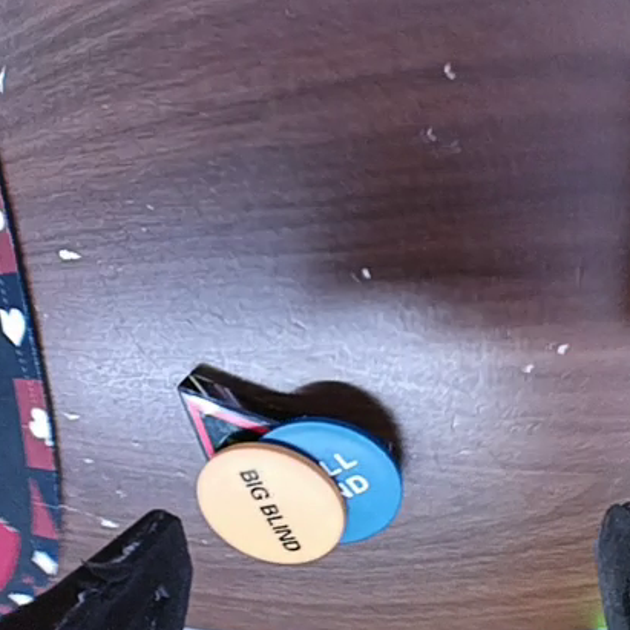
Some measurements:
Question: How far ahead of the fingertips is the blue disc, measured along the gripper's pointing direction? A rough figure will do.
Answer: About 0.05 m

